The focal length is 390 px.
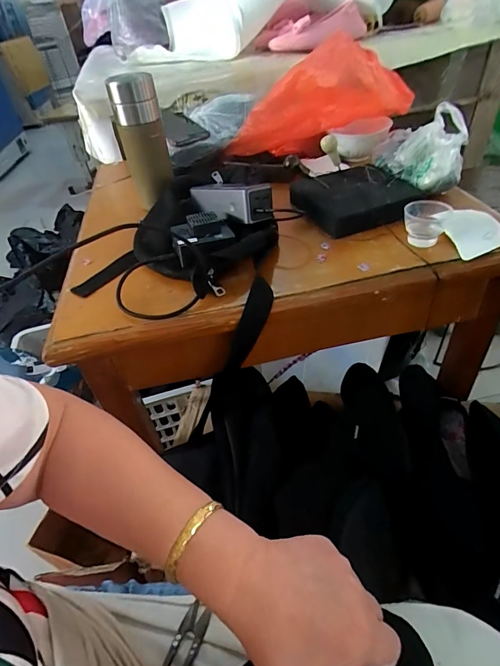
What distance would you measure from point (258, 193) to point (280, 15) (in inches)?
27.80

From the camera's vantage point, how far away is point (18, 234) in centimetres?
154.6

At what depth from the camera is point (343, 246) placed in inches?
20.66

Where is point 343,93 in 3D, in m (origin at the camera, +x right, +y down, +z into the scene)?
(0.162, -0.413, 0.665)

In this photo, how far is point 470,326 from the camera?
23.78 inches

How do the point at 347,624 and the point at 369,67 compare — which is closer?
the point at 347,624

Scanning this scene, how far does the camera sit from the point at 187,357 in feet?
1.591

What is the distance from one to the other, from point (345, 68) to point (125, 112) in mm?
363

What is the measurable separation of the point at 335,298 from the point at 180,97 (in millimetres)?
634

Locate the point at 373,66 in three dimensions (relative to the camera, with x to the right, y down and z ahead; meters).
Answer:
(0.196, -0.423, 0.612)

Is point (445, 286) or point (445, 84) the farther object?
point (445, 84)

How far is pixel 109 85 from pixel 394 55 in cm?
94.9

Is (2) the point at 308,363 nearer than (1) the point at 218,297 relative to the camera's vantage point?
No

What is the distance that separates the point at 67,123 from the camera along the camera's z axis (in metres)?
1.860

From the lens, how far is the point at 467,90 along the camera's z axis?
39.82 inches

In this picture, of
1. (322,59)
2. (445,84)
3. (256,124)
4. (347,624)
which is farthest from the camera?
(445,84)

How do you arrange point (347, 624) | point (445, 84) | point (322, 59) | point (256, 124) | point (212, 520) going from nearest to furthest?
1. point (347, 624)
2. point (212, 520)
3. point (322, 59)
4. point (256, 124)
5. point (445, 84)

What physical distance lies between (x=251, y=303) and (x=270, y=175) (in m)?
0.355

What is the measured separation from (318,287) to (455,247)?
0.621 ft

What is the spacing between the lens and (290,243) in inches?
21.54

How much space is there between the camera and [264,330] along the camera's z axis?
1.562 feet

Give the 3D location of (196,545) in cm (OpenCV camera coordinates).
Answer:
(-3.6, 14.5, 26.3)

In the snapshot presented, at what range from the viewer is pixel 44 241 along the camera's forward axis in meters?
1.558
